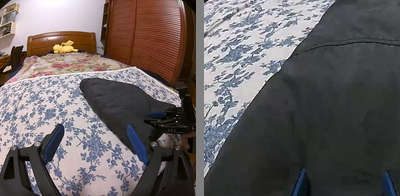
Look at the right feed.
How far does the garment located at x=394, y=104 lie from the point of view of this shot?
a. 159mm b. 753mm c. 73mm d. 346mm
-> a
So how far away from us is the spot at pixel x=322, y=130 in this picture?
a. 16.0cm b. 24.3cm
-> a
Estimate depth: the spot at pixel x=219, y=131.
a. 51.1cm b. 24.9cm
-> b
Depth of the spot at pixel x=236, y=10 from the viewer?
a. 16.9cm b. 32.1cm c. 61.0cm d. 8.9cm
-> c
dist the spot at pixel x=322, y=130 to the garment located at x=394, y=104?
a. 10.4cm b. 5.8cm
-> b
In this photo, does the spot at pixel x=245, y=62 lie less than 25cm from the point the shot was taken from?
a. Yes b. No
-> b
